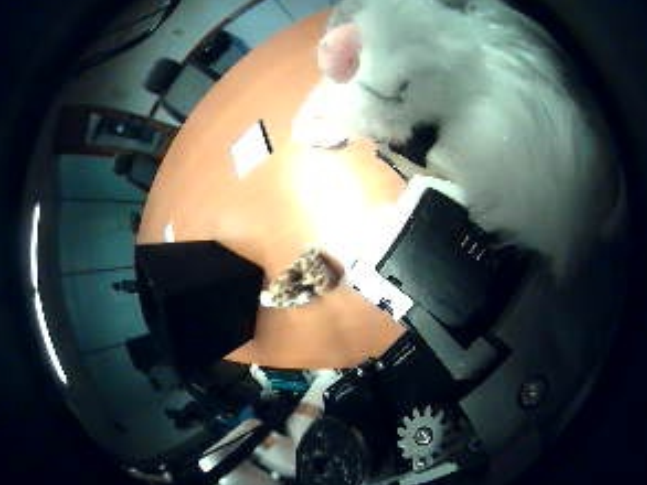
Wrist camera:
The picture puts the point at (x=330, y=164) at a depth of 35.9 cm.
The distance from the camera to the point at (x=303, y=157) is 38.4 cm.
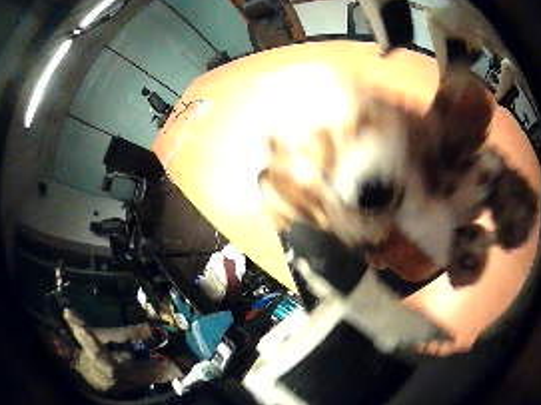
The picture puts the point at (x=182, y=232) at a depth of 220.5 cm.
The distance from the camera to the point at (x=264, y=290) is 104.3 cm.
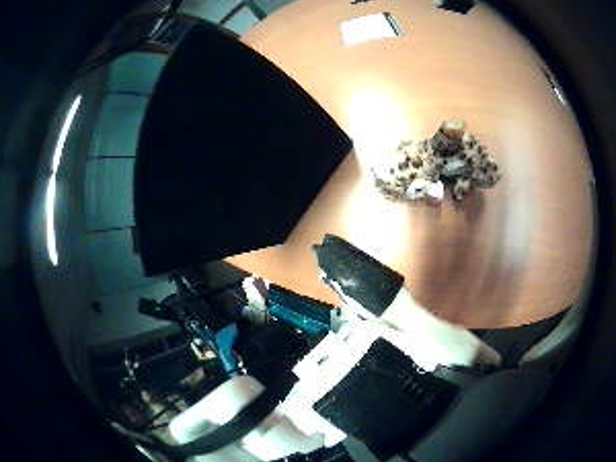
The picture puts the point at (x=378, y=235) at a depth of 24.8 cm.
The distance from the camera to the point at (x=403, y=97) is 18.4 cm.
